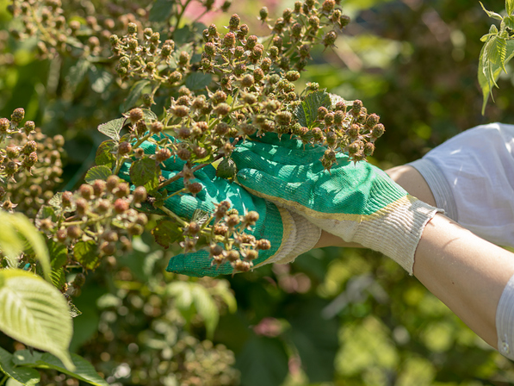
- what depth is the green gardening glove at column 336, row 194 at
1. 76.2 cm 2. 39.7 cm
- 1
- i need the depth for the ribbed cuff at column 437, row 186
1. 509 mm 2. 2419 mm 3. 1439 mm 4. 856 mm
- 4
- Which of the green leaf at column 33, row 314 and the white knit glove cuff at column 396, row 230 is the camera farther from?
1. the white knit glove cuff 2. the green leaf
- 1
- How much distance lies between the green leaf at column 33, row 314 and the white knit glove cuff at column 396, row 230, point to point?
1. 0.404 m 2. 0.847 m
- 1
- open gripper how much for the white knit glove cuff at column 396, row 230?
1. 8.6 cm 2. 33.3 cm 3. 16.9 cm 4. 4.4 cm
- 1
